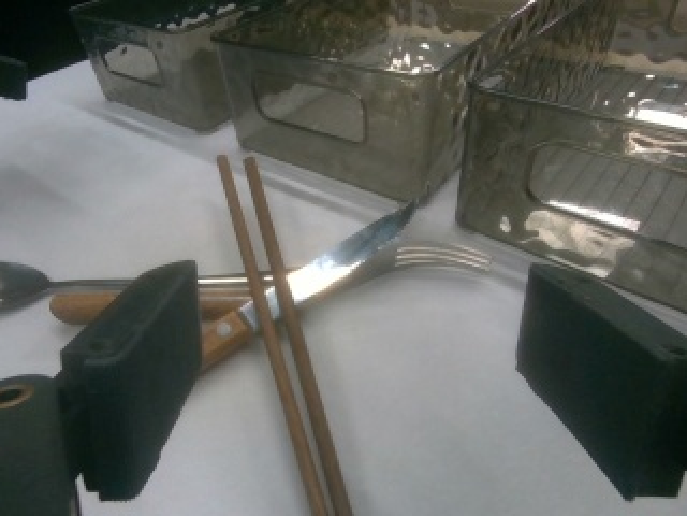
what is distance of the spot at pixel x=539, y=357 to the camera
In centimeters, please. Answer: Roughly 9.3 cm
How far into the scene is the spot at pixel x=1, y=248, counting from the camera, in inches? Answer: Roughly 10.3 in
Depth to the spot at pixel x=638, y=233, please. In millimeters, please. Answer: Roughly 194 mm
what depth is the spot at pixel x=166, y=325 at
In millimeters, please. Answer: Roughly 76 mm
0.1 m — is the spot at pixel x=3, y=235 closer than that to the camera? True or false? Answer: False
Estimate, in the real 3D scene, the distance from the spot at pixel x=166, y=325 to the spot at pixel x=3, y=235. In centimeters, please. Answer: Roughly 26.6 cm
